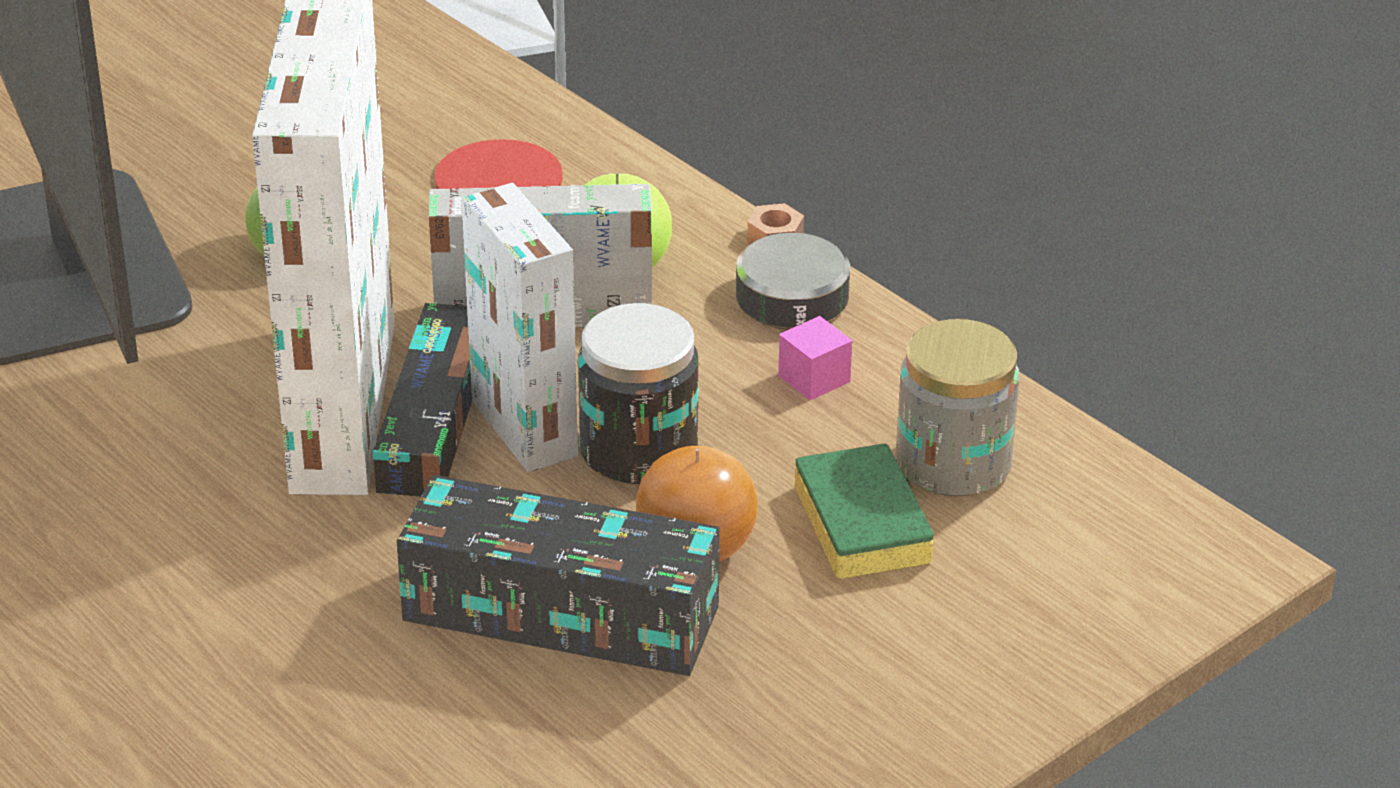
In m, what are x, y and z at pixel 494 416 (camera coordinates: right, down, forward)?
(-0.145, 0.016, 2.059)

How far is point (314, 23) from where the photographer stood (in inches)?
76.53

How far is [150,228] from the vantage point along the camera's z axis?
2.251 metres

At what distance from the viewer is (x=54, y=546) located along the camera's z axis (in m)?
1.965

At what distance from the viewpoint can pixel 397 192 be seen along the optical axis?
2.311m

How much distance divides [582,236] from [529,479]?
0.200 metres

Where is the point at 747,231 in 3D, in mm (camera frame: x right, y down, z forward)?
(37, -125, 2250)

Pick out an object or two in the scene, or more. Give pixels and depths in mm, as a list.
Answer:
- jar (957, 407): 1960 mm
- sponge (863, 510): 1958 mm

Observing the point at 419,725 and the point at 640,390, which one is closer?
the point at 419,725

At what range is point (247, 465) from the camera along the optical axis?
2.035 metres

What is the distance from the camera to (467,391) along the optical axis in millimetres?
2072

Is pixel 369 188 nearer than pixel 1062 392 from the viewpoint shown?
Yes

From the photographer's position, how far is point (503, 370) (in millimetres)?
2013

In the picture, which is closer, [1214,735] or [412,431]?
[412,431]

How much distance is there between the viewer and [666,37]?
3786 mm

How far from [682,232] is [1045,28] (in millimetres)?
1648

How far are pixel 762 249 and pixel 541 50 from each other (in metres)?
1.146

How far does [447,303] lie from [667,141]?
4.811ft
